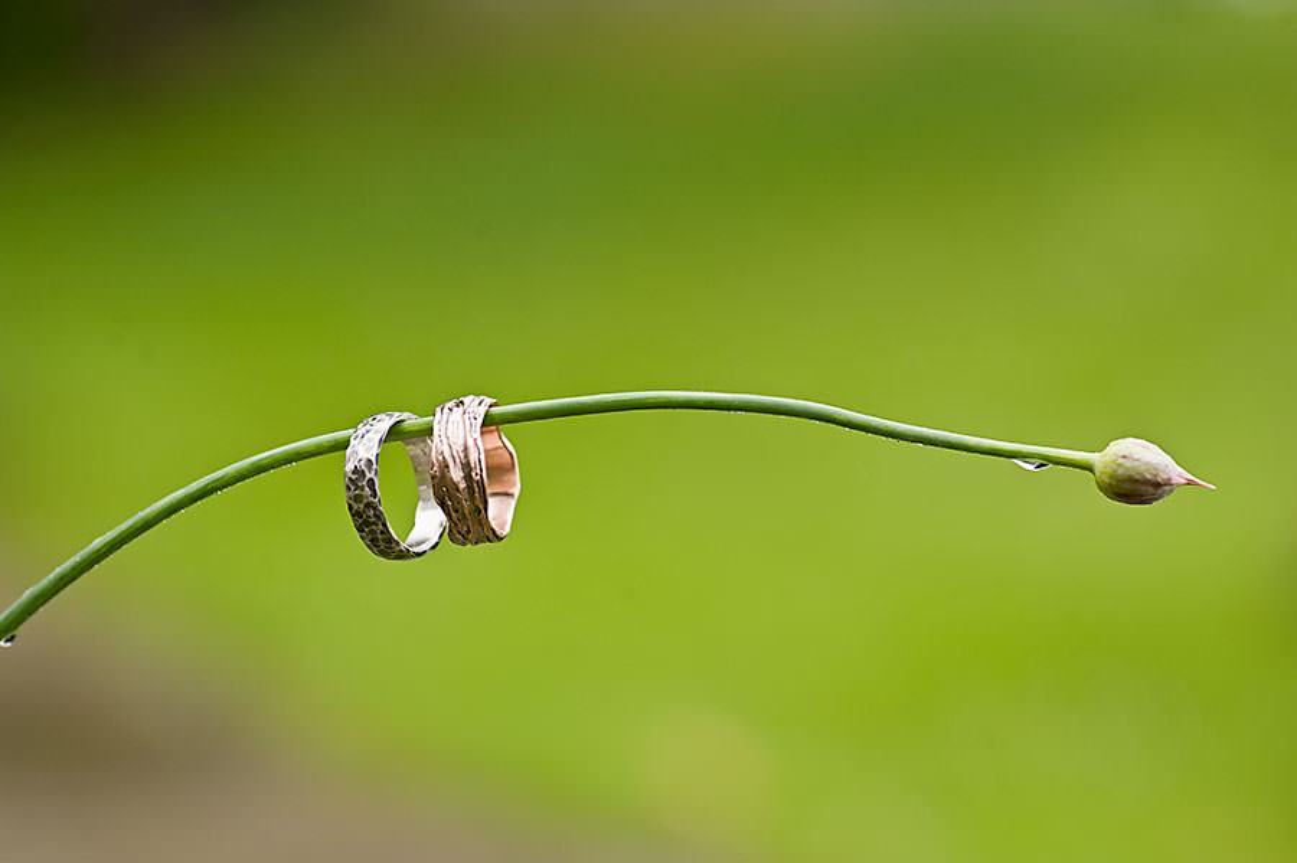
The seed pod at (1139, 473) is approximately 0.3 inches in width.
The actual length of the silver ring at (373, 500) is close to 0.8 inches.
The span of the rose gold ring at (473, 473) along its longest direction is 0.9 inches.
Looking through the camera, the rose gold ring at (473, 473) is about 10.1 inches away.
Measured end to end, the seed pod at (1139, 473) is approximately 0.6 inches.
